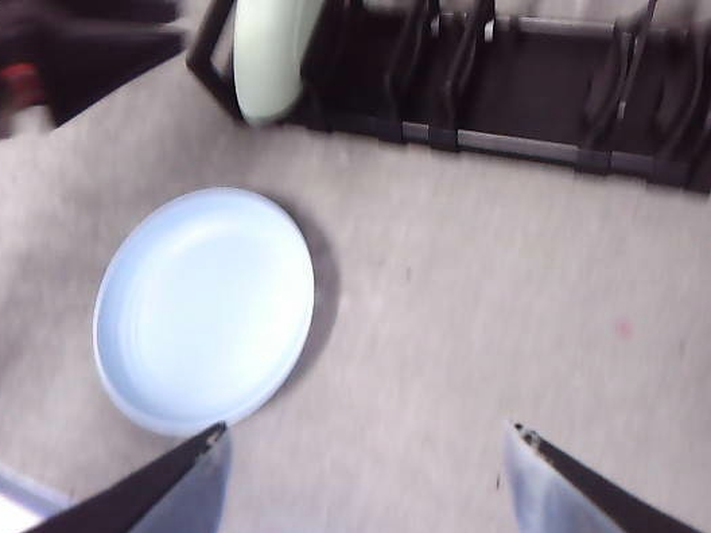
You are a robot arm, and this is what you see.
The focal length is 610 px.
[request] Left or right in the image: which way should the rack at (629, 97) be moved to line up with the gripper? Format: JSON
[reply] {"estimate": "left"}
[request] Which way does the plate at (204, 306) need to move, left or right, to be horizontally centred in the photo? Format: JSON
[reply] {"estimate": "right"}
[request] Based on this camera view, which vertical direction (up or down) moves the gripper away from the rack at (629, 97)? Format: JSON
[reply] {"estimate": "down"}
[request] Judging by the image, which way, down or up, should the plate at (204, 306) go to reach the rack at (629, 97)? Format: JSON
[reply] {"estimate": "up"}
